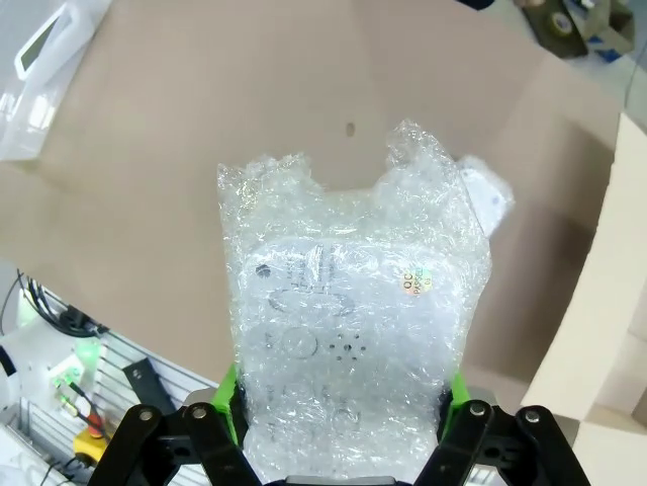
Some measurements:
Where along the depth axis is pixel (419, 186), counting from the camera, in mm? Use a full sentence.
Pixel (419, 186) sits 127 mm from the camera.
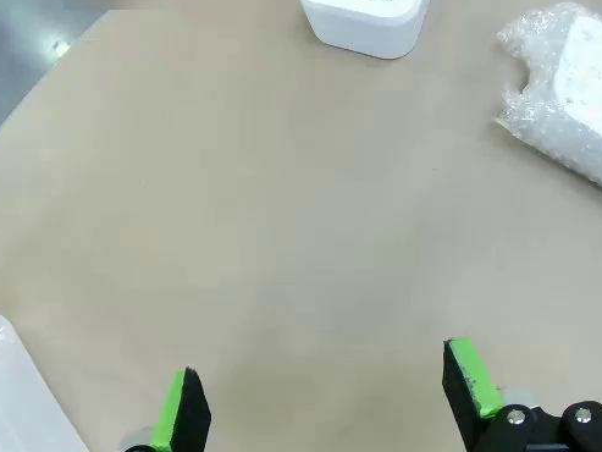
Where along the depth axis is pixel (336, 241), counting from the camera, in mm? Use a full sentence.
Pixel (336, 241) sits 249 mm from the camera.
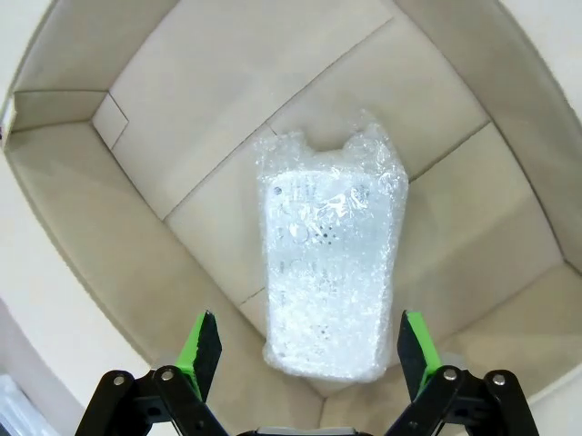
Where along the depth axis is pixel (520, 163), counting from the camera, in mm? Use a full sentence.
Pixel (520, 163) sits 181 mm from the camera.
